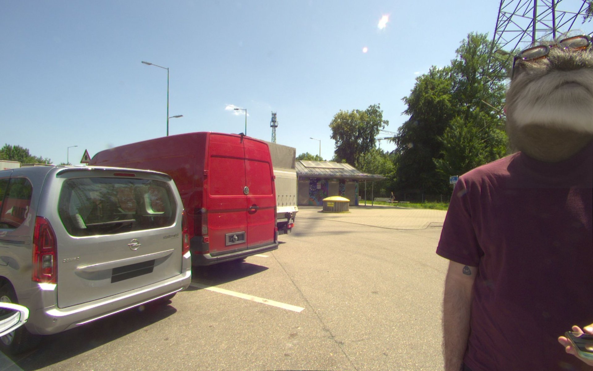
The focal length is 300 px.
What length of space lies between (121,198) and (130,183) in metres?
0.25

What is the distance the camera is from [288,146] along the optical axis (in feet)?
30.4

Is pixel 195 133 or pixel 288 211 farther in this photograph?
pixel 288 211

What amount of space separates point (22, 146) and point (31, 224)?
88966 mm

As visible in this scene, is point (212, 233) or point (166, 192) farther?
point (212, 233)

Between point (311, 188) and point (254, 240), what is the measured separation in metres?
23.9

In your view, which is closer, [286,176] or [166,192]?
[166,192]

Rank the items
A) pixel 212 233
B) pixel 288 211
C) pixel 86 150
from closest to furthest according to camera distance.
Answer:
pixel 212 233, pixel 288 211, pixel 86 150

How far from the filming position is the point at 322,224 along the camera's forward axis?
14.8m

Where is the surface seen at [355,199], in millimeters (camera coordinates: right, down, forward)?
(5829, 807, 30482)

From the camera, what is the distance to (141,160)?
6.08 metres

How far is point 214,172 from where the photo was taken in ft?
16.5

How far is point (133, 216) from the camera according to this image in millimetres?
3324

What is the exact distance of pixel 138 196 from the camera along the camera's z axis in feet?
13.7

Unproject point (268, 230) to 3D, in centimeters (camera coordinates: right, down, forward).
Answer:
(-55, 74, 599)

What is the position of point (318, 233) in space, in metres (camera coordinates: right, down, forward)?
(0.83, 1.57, 11.59)

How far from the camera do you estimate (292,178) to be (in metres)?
9.41

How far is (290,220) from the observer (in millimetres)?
9246

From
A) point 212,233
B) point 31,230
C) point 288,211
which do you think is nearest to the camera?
point 31,230

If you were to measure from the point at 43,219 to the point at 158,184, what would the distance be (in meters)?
1.17

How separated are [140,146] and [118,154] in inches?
36.2

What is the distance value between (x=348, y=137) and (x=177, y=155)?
61577 millimetres

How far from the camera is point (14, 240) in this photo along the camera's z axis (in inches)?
110
